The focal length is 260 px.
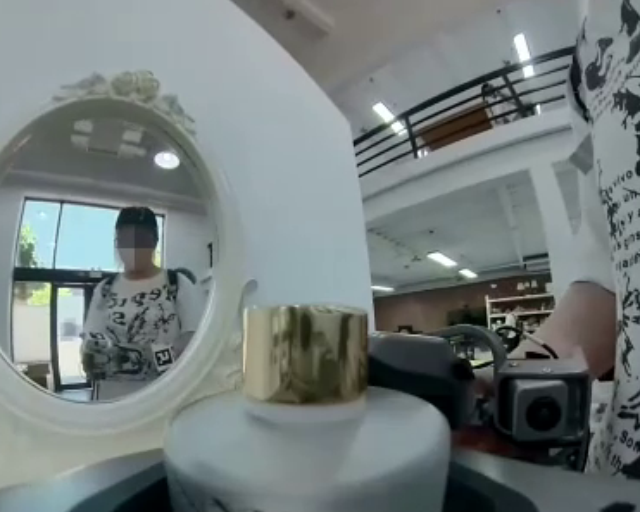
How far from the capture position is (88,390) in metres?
0.303

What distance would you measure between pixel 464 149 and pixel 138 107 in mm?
2947

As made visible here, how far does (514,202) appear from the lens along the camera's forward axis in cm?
294.3

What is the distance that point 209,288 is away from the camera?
52.0 cm

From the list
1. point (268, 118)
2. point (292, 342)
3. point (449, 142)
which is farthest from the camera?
point (449, 142)

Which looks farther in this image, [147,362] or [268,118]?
[268,118]

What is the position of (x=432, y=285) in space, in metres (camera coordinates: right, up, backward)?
(2.469, -0.579, -5.507)

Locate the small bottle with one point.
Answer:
(302, 495)

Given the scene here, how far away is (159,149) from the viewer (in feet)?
1.732

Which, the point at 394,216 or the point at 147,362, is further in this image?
the point at 394,216

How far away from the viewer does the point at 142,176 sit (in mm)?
498

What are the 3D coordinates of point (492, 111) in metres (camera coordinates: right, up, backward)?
(1.969, 1.762, -2.678)

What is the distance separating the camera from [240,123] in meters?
0.695

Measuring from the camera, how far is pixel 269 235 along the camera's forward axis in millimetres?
671

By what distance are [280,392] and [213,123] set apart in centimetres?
70.3

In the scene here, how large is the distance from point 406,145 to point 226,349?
3557 mm

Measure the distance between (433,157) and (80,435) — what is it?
3.362m

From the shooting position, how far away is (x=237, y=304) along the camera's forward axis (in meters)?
0.515
